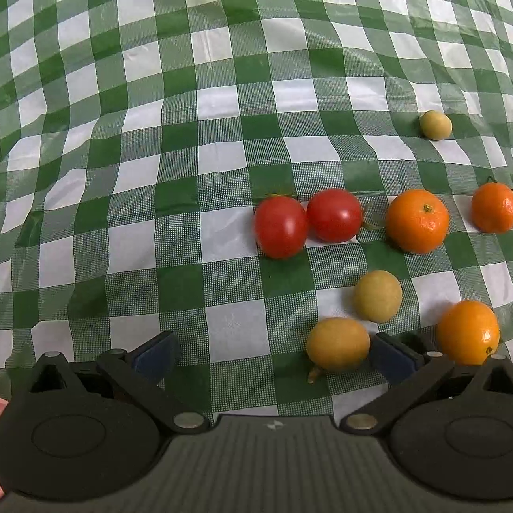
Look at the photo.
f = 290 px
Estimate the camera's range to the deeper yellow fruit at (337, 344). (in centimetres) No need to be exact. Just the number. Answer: 13
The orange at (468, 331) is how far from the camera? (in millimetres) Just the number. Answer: 126
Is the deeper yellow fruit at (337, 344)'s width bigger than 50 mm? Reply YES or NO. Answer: NO.
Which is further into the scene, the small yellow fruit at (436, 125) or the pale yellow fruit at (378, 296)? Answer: small yellow fruit
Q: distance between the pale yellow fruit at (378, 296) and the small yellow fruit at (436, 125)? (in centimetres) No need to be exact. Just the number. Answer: 16
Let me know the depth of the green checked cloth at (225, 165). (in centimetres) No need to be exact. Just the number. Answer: 18
